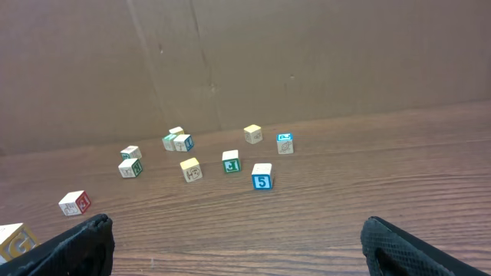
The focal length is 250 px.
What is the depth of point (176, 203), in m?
0.412
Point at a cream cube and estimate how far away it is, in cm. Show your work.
Location: (189, 165)
Edges: (188, 159), (194, 180)
Size in the image = √((194 - 188)² + (180 - 159)²) = 22 px
True size ≈ 4.0 cm
Distance = focal length · true size / size in the image = 250 · 4.0 / 22 = 45.5 cm
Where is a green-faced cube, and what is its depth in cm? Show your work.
Location: (231, 161)
Edges: (229, 151), (233, 171)
Size in the image = √((233 - 229)² + (171 - 151)²) = 20 px
True size ≈ 3.8 cm
Distance = focal length · true size / size in the image = 250 · 3.8 / 20 = 47.5 cm
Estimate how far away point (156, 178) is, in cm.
49.4
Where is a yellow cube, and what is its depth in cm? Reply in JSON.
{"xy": [18, 238], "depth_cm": 22.5}
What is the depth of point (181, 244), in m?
0.330
